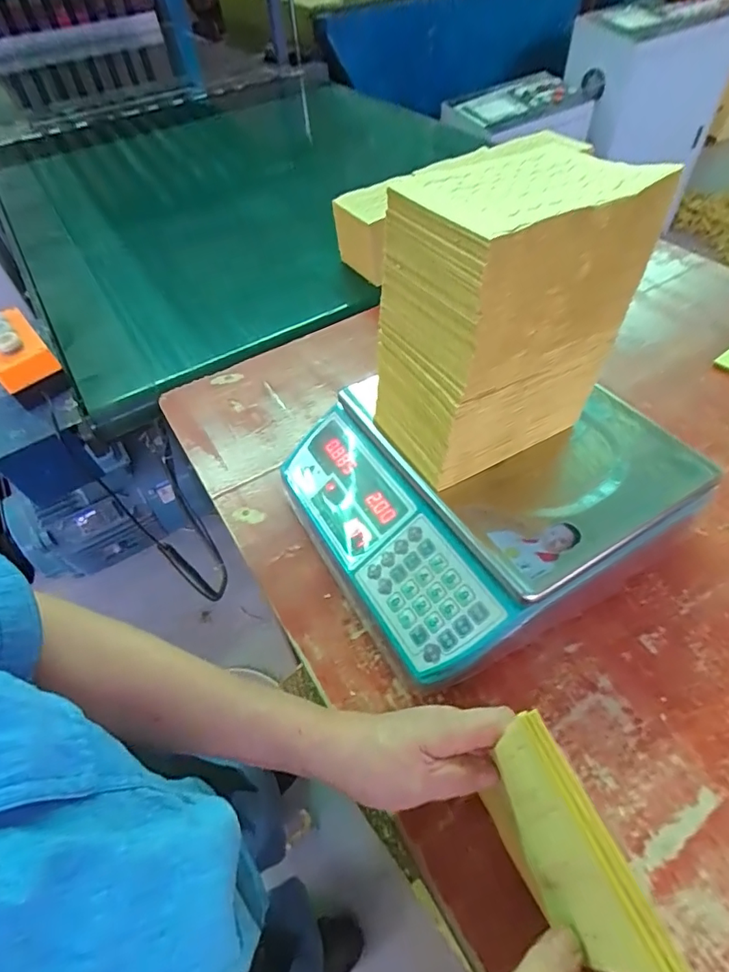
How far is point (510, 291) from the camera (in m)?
0.359
